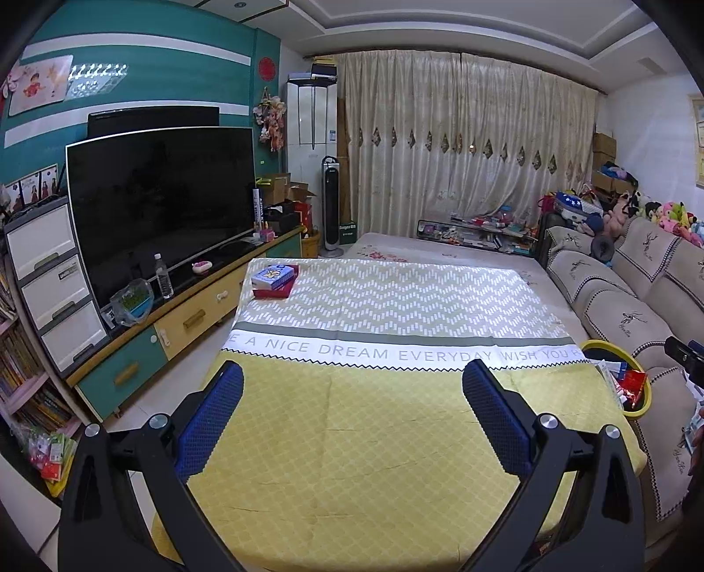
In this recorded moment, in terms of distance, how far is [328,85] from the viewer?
83.00 inches

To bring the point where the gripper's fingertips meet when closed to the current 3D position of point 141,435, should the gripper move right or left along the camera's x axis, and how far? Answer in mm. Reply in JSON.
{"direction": "left", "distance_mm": 59}

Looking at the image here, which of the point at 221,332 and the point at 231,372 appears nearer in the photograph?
the point at 231,372

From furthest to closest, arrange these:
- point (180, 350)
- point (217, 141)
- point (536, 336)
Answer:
point (217, 141), point (180, 350), point (536, 336)

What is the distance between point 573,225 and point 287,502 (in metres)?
2.650

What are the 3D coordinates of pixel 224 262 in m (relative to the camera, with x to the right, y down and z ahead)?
(-0.762, -0.163, 1.521)

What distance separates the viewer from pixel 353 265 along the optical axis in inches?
22.65

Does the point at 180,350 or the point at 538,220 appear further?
the point at 538,220

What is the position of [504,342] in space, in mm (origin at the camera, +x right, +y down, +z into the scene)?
(250, 85, 379)

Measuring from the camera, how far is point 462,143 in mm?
2388

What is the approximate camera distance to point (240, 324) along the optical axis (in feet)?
1.369

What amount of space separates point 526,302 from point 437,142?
2.618 meters

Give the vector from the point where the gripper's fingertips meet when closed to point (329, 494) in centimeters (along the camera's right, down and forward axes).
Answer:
(-1.7, 14.8, 6.1)

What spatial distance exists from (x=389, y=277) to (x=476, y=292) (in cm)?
18.8

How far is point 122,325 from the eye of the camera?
2.993ft

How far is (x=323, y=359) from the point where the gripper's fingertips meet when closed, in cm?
23.4

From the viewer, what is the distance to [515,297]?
49.2cm

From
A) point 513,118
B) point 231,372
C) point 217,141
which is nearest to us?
point 231,372

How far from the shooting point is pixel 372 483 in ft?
0.661

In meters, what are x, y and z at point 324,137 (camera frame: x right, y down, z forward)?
(-0.245, -1.496, 2.359)

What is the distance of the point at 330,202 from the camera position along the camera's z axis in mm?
2470

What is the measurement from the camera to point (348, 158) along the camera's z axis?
109.09 inches

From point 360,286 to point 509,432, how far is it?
476 mm

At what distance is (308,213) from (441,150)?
1575 mm

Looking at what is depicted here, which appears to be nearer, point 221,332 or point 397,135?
point 221,332

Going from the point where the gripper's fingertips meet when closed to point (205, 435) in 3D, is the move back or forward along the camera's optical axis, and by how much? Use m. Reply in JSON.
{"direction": "back", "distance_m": 0.061}

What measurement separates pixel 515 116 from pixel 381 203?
6.096 feet
